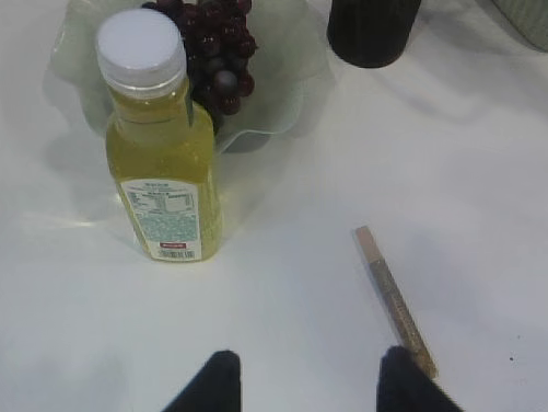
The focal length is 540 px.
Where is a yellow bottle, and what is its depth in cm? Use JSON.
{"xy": [160, 139], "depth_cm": 29.2}
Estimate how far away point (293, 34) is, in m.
0.481
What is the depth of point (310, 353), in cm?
40.3
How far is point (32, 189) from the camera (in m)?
0.436
